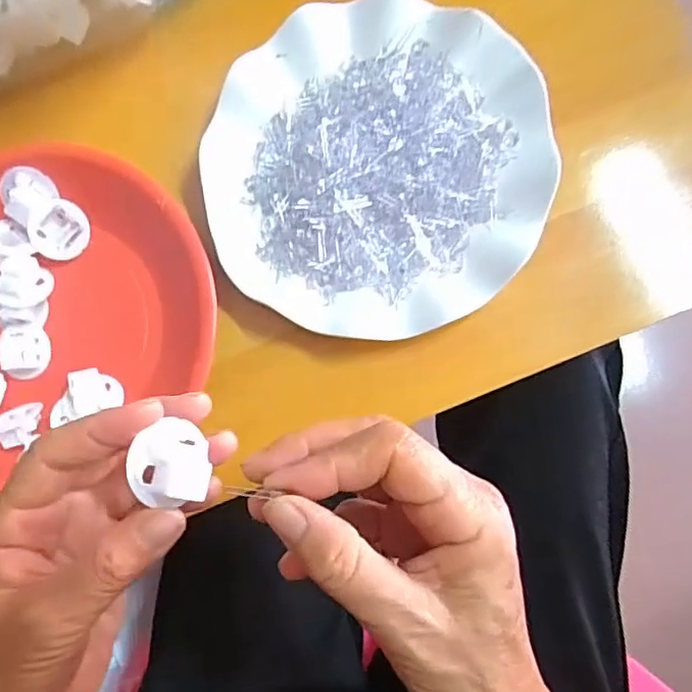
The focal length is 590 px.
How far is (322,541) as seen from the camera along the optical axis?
184 millimetres

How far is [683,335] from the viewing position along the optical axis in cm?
129.4

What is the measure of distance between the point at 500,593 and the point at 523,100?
0.258 m

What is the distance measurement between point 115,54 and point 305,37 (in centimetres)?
11.5

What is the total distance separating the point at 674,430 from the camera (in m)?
1.324

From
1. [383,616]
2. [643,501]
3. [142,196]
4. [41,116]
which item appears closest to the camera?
[383,616]

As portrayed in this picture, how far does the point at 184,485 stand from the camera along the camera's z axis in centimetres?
20.0

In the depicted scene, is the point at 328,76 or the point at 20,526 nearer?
the point at 20,526

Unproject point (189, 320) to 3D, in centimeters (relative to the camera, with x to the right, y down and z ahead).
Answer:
(-8.8, -1.3, 32.3)

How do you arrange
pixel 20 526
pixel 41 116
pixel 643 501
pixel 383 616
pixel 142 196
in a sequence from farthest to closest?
pixel 643 501 > pixel 41 116 > pixel 142 196 > pixel 20 526 > pixel 383 616

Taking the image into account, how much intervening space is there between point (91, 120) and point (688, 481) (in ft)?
4.385

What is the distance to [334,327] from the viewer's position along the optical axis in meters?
0.325

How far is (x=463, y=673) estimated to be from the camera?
18.5 centimetres

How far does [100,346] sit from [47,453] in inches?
5.99

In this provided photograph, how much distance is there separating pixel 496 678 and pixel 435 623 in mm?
29

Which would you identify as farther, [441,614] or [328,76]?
[328,76]

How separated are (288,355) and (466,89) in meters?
0.172

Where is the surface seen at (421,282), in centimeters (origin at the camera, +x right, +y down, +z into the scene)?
(3.8, -3.3, 32.6)

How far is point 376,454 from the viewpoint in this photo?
195 millimetres

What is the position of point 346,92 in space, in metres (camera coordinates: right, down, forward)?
(-0.002, -0.137, 0.341)

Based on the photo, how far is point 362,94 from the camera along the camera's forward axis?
1.113 ft

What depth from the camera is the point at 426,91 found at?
334 millimetres

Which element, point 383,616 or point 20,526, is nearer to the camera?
point 383,616
